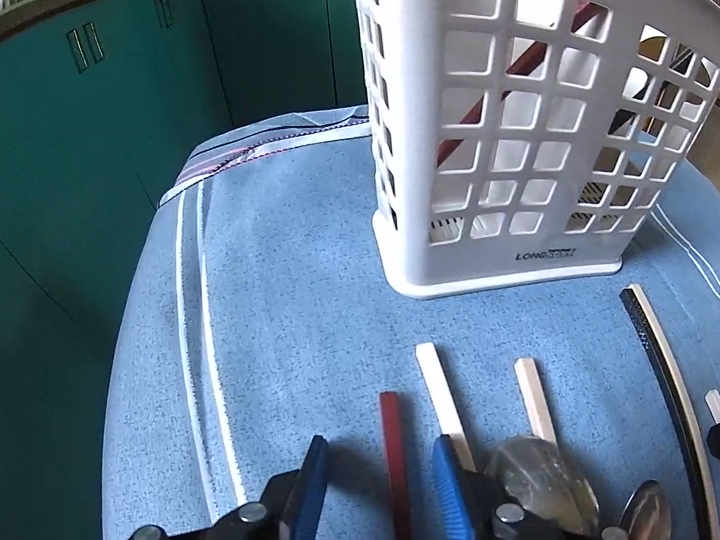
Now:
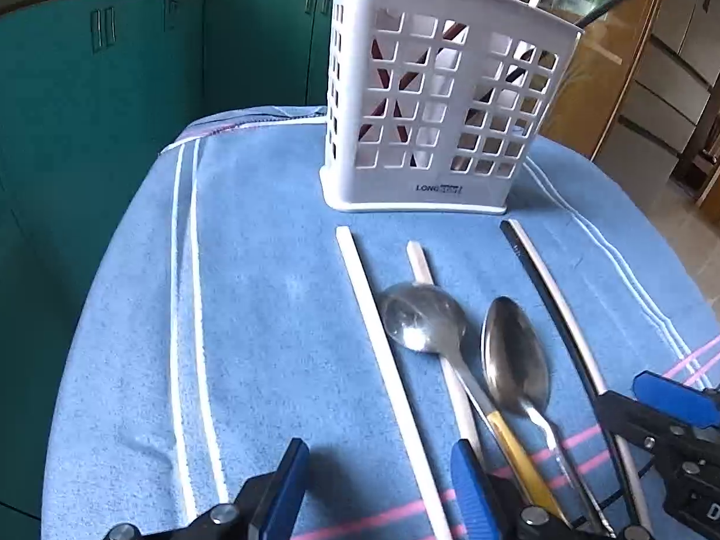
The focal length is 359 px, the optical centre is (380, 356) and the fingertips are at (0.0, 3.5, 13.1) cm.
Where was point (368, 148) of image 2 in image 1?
[448, 216]
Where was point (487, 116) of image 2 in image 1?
[622, 157]
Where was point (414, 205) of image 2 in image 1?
[513, 278]
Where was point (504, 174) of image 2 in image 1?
[630, 226]
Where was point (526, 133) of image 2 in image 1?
[666, 175]
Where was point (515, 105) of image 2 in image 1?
[659, 138]
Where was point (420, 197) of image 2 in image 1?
[521, 267]
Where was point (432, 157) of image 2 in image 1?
[541, 218]
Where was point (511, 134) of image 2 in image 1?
[648, 178]
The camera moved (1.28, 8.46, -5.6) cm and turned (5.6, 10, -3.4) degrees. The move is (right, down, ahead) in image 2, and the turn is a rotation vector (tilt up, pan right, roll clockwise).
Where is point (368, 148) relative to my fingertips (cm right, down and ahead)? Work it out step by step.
Match in image 1: (448, 216)
Lens distortion: too large to triangulate
Estimated depth ≈ 18.6 cm
Right of the camera ≈ -0.7 cm
Down from the camera ≈ -12.2 cm
Offset = (right, down, depth) - fingertips = (-0.7, -12.2, 18.6) - (0.0, 3.5, 13.1) = (-0.7, -15.7, 5.5) cm
Between the fingers? no
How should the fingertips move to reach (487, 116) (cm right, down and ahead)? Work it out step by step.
Match in image 1: (622, 157)
Lens distortion: too large to triangulate
Estimated depth ≈ 17.4 cm
Right of the camera ≈ 6.4 cm
Down from the camera ≈ -14.5 cm
Offset = (right, down, depth) - fingertips = (6.4, -14.5, 17.4) - (0.0, 3.5, 13.1) = (6.4, -18.0, 4.3) cm
Between the fingers? no
